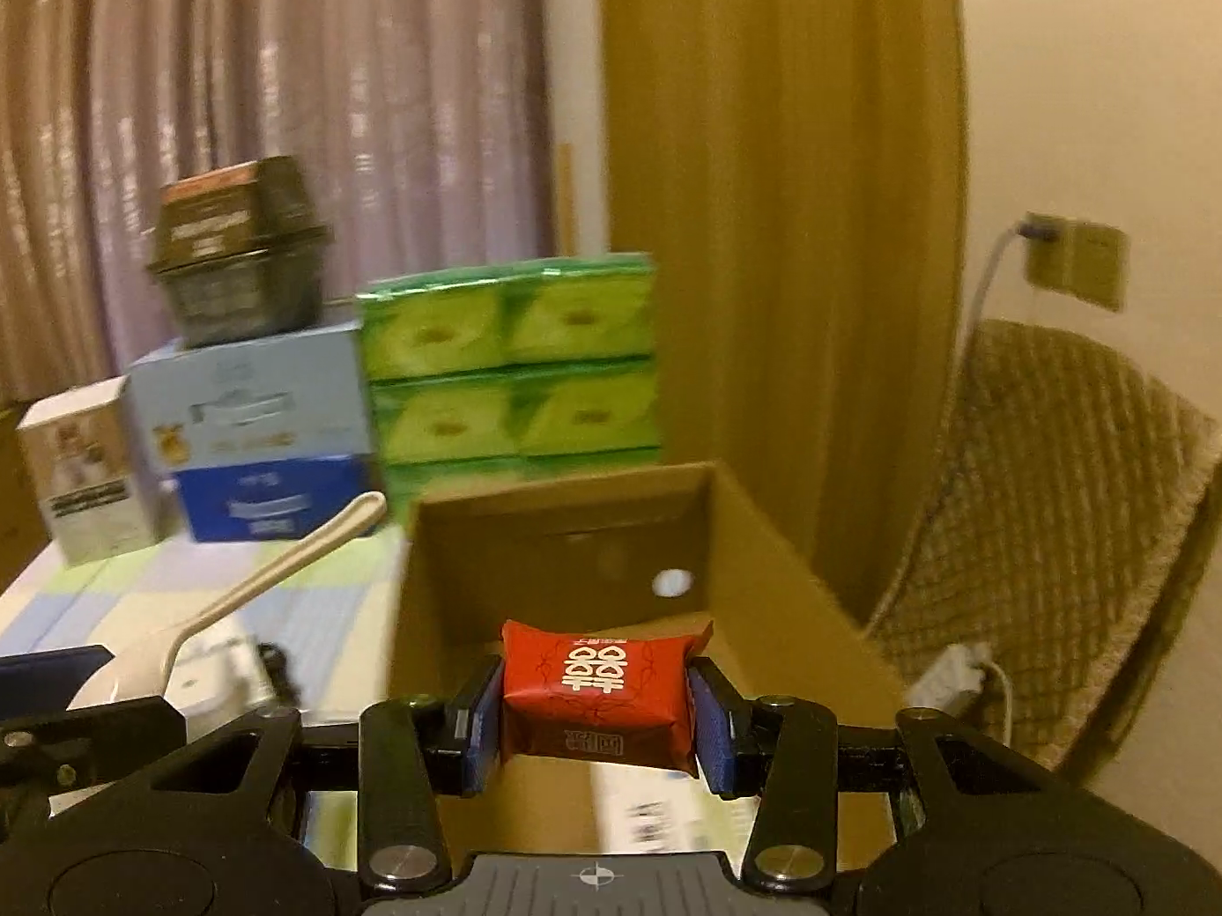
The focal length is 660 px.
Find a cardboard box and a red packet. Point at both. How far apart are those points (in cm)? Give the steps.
Cardboard box: pixel (286, 395), depth ~ 57.9 cm
Red packet: pixel (580, 698), depth ~ 12.6 cm
Difference in the image plane ~ 33.0 cm
Depth difference = 57.9 - 12.6 = 45.3 cm
Distance = sqrt(difference in the image plane**2 + depth difference**2) = sqrt(33.0**2 + 45.3**2) = 56.0 cm
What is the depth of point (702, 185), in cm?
70.7
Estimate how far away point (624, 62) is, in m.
0.629
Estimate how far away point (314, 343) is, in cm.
55.8
